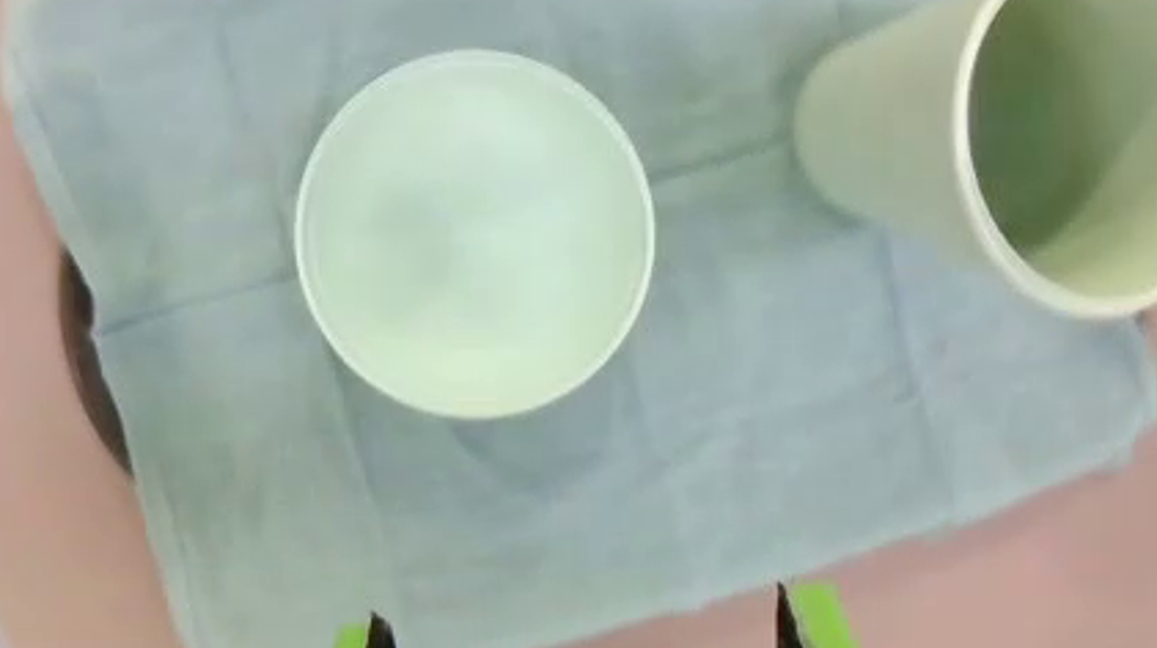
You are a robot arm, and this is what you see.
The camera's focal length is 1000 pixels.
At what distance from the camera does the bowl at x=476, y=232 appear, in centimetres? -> Approximately 35.5cm
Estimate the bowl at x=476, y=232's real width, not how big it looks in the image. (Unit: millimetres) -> Approximately 116mm
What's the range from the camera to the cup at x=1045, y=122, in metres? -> Approximately 0.286m
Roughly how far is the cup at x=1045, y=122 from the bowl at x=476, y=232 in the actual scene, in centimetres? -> Approximately 19.8cm
